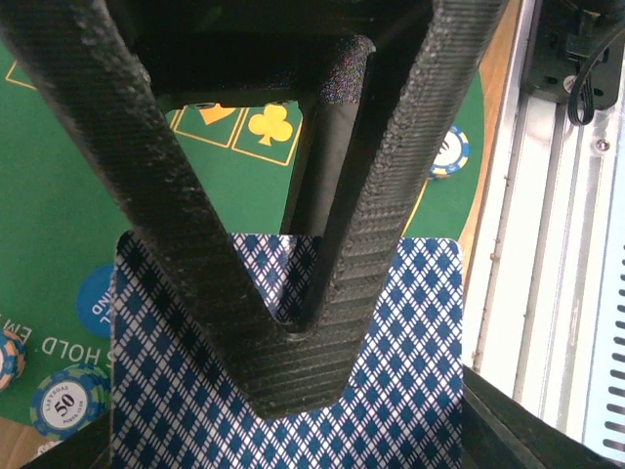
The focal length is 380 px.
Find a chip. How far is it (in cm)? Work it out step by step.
Location: (452, 156)
Opposite edges: (442, 178), (463, 133)
Size in the image = √((463 - 442)² + (178 - 133)²) = 50 px
Actual size ≈ 3.6 cm
Depth = focal length · actual size / size in the image = 380 · 3.6 / 50 = 27.4 cm
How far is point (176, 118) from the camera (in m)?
0.282
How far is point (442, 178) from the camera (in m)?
0.271
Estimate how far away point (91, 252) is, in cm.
26.0
